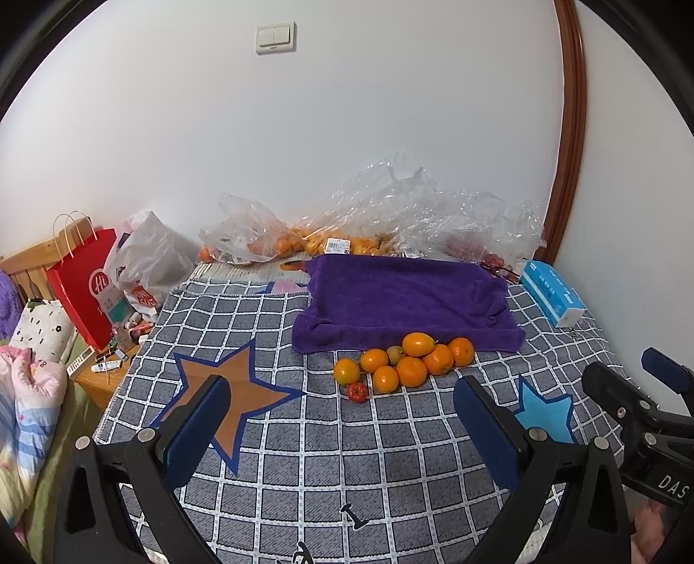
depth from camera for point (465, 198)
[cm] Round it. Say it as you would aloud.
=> Forty-two centimetres.
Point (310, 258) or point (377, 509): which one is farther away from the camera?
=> Point (310, 258).
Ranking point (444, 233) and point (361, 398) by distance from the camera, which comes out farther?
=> Point (444, 233).
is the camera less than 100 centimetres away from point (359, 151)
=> Yes.
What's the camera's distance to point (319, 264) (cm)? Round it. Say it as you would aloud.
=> Forty-eight centimetres.
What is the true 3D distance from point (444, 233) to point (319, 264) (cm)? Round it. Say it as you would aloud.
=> Twenty-six centimetres.
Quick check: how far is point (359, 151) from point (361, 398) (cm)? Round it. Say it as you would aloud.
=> Fifty-one centimetres.
